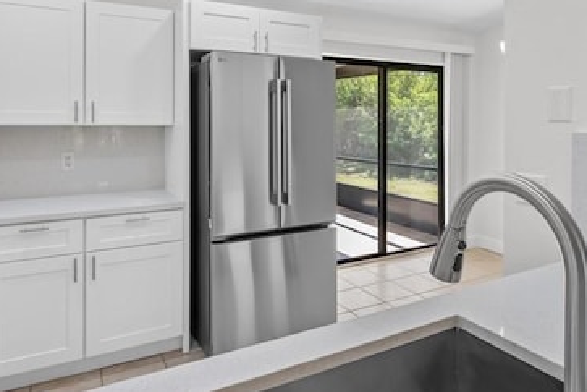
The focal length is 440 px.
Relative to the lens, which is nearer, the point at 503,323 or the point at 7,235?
the point at 503,323

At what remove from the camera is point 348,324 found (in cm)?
107

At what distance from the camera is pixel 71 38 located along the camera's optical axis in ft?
8.05

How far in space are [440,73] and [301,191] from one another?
107 inches

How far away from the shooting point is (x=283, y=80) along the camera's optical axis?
8.64ft

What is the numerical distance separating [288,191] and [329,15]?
6.06 ft

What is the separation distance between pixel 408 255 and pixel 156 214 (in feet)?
9.43

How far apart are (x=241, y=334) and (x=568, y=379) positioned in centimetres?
221

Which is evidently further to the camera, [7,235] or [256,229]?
[256,229]

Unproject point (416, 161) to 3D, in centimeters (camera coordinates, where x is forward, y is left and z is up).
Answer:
(466, -129, 39)

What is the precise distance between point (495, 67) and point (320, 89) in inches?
106

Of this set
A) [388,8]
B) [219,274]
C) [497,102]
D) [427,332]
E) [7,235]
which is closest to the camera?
[427,332]

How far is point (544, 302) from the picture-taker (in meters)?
1.19

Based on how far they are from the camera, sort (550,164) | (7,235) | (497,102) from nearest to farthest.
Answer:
(550,164) < (7,235) < (497,102)

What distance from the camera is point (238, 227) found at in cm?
263

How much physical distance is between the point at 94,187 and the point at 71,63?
85 centimetres

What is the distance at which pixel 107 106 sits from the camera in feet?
8.61

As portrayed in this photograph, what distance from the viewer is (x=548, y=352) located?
37.1 inches

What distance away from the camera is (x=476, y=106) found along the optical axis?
478 cm

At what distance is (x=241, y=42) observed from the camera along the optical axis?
108 inches

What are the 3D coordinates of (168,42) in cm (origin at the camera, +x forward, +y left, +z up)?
(272, 81, 100)

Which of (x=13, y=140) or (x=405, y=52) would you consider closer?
(x=13, y=140)

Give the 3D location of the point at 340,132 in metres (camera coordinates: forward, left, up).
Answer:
(4.22, -0.45, 0.64)
